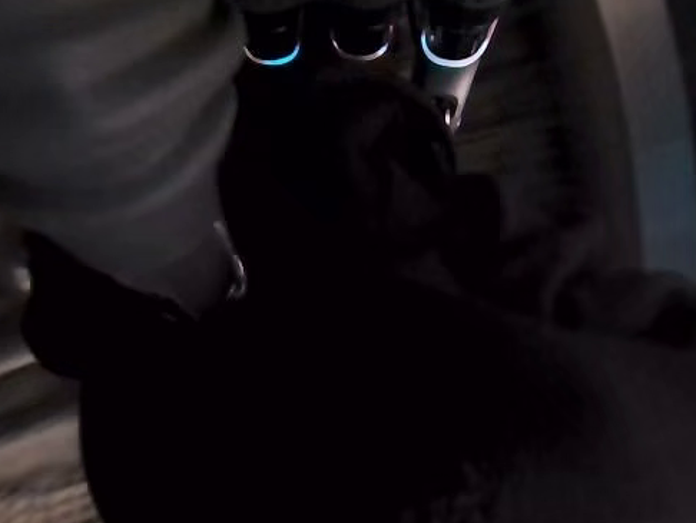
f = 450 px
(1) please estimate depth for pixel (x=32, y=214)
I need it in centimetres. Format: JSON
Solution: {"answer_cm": 6.1}
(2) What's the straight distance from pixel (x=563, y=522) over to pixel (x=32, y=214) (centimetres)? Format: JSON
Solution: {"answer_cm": 8.2}
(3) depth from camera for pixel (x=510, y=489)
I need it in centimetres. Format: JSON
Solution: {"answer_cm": 6.1}
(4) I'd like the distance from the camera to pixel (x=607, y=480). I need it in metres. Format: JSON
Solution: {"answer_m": 0.061}
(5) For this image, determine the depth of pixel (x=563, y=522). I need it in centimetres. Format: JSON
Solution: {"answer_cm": 5.9}
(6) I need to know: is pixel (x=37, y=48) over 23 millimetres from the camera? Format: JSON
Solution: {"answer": true}
